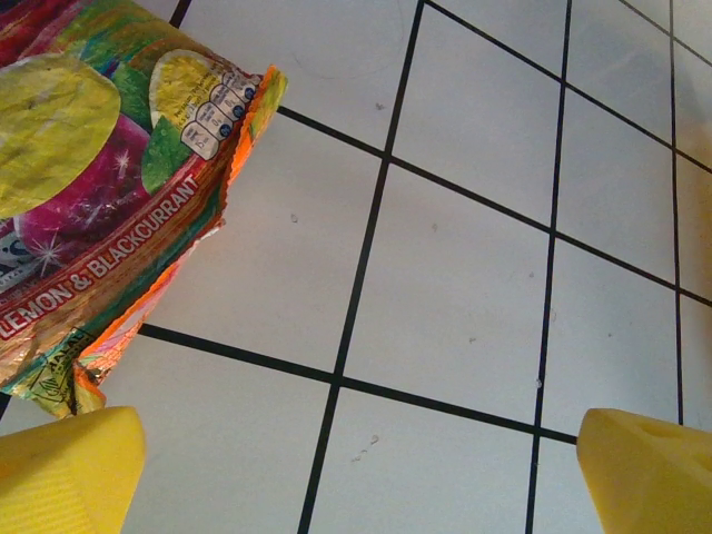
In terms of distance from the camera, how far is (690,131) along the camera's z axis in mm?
305

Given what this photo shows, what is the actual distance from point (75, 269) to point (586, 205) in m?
0.245

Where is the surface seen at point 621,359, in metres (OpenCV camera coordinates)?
(0.140, 0.047, 0.229)

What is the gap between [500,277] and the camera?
0.685 feet

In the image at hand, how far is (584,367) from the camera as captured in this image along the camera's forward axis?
217 millimetres

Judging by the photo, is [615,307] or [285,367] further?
[615,307]

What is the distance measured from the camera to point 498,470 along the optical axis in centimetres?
18.6

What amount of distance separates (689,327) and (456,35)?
21.6 cm

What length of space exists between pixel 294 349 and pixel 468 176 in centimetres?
12.1

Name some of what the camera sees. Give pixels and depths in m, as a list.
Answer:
- snack packet [99, 189]: 0.125 m

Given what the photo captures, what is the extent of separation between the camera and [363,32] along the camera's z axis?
8.26 inches

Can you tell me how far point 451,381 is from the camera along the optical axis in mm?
186

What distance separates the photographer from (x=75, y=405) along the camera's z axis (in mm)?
120

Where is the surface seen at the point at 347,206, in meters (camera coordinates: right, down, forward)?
(-0.003, -0.027, 0.185)

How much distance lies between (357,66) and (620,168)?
6.86 inches

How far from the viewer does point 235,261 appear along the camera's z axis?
0.529 feet

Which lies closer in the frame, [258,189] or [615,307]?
[258,189]

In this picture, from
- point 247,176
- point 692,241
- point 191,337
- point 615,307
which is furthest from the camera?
point 692,241
